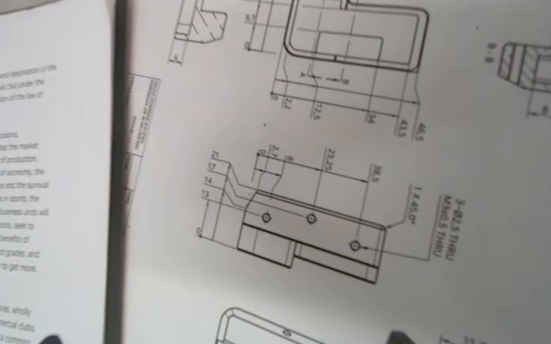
> Of point column 49, row 48 and point column 250, row 264, is the latter farther from the camera? Reply YES or NO.
NO
> Which one is more distant from the lens: point column 7, row 182 or point column 251, row 108? Reply in plain English.
Point column 7, row 182 is the farther one.
> How far away from the viewer does point column 350, row 193 sit? Reply in plain English.
13.2 cm.
> Could you estimate how far point column 472, row 44 is from the camera? Reply in plain English.
Its depth is about 12.6 cm.
> camera to point column 380, row 84 distance pls
Reply in plain English.
It's 13.1 cm away.
> Please compute the straight-line distance between point column 350, row 193 and point column 251, row 108. Reply in plain English.
~4.4 cm
